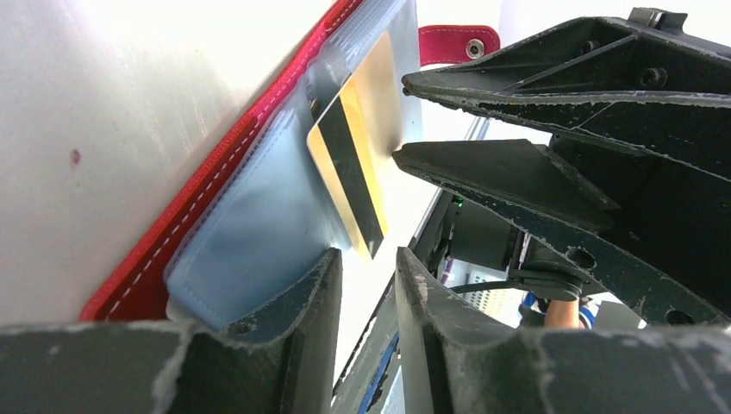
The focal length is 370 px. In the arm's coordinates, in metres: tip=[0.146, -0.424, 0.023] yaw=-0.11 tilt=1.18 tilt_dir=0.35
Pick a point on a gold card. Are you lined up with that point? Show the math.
Gold card: at (353, 138)
Where the gripper would land if lowered straight down: (356, 252)
Offset right in the picture ≈ -0.004 m
Offset up in the picture ≈ 0.049 m
Picture right, in the arm's axes = (cos(yaw), sin(yaw)) = (cos(-0.11), sin(-0.11)) = (0.994, -0.110)
Picture up, in the arm's axes = (-sin(yaw), cos(yaw)) = (0.110, 0.994)
Move = offset right × picture right + offset up × picture up = -0.004 × (0.994, -0.110) + 0.049 × (0.110, 0.994) = (0.001, 0.049) m
Target = tip + move = (0.146, -0.424) + (0.001, 0.049) = (0.147, -0.375) m
Distance to move = √(0.001² + 0.049²) = 0.049 m
Lined up (within 0.02 m)? 0.049 ≥ 0.02, so no
